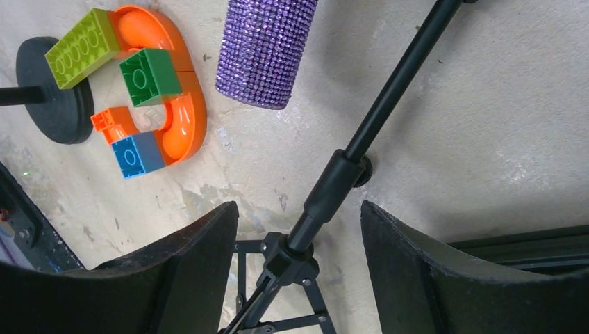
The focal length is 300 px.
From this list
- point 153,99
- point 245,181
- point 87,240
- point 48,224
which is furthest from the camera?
point 48,224

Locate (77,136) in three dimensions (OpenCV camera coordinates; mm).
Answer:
(-235, -36, 315)

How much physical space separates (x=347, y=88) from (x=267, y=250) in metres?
0.116

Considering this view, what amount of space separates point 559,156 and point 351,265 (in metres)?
0.139

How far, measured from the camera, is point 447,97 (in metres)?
0.160

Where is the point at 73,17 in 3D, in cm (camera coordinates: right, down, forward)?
(-21.2, -14.4, 27.8)

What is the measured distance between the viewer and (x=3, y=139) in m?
0.424

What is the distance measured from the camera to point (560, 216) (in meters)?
0.153

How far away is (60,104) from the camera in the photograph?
0.979 ft

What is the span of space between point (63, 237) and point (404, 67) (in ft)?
1.664

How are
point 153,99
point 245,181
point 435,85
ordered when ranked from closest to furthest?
point 435,85, point 153,99, point 245,181

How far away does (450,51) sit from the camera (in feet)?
0.504

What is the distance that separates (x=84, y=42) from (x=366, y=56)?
0.230 metres

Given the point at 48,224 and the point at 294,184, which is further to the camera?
the point at 48,224

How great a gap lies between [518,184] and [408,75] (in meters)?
0.084

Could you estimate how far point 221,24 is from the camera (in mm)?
210

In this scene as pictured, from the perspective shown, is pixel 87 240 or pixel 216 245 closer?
pixel 216 245

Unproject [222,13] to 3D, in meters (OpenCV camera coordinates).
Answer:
(-0.053, -0.109, 0.207)

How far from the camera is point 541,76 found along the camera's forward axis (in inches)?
5.53

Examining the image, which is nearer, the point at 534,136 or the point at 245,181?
the point at 534,136

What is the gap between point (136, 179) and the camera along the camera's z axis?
1.009 ft

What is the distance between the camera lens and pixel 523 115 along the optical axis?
5.82 inches

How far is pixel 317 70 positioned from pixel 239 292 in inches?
6.73
